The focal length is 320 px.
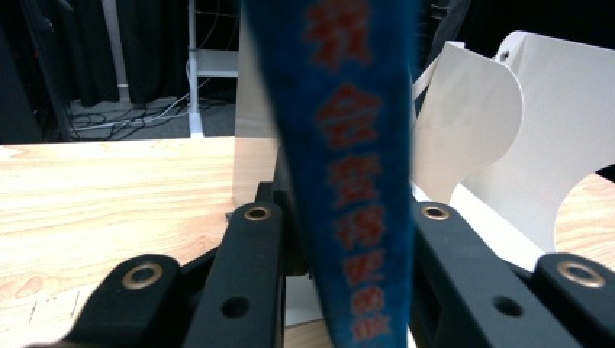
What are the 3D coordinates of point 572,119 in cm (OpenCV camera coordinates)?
(22.5, -4.7, 26.6)

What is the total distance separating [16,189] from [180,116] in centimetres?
163.3

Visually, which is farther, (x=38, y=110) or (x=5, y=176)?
(x=38, y=110)

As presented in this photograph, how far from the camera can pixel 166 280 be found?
0.058m

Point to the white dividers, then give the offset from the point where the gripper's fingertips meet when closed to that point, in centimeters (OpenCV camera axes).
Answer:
[506,131], offset (14.5, -2.8, 12.8)

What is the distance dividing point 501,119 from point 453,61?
7.1cm

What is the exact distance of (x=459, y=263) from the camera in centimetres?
6.2

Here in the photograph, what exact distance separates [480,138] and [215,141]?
0.921ft

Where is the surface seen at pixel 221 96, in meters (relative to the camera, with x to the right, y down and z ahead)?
(-0.571, -0.514, 2.075)

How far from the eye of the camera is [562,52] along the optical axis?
0.268 meters

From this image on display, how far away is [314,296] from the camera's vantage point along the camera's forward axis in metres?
0.217

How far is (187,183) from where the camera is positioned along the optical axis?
30.3 centimetres

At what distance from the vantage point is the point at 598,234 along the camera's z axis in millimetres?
337

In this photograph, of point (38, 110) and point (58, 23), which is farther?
point (58, 23)

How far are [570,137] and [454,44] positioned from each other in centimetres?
12.7

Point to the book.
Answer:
(348, 145)

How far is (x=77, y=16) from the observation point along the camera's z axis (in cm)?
148.9

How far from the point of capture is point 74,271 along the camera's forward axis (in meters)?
0.206

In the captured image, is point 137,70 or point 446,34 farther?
point 137,70
